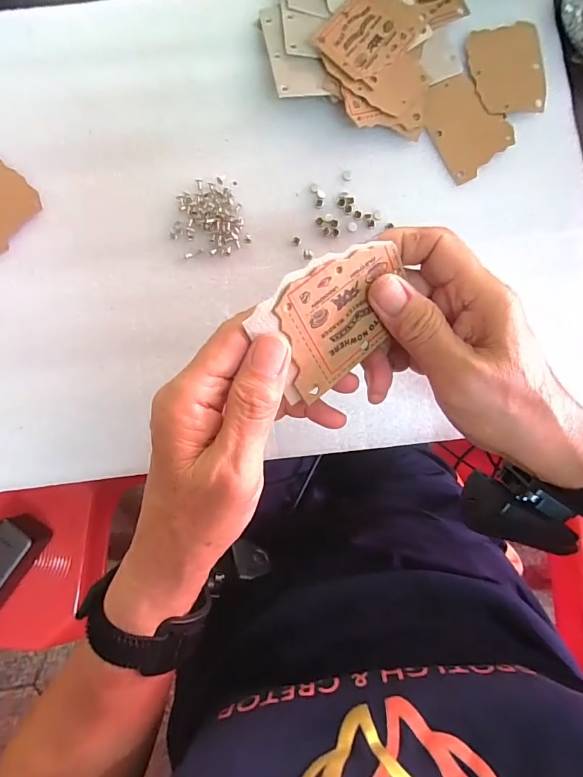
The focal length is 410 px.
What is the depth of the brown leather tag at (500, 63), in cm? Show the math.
Edges: (505, 26), (505, 115)
Actual size: about 6.9 cm
Size in pixels = 115 - 26 = 89 px
Depth = focal length * actual size / size in pixels = 410 * 6.9 / 89 = 31.8 cm
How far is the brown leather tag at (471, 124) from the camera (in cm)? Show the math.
Edges: (429, 88), (492, 159)
Actual size: about 7.2 cm
Size in pixels = sqrt((492 - 429)^2 + (159 - 88)^2) = 95 px
Depth = focal length * actual size / size in pixels = 410 * 7.2 / 95 = 31.1 cm
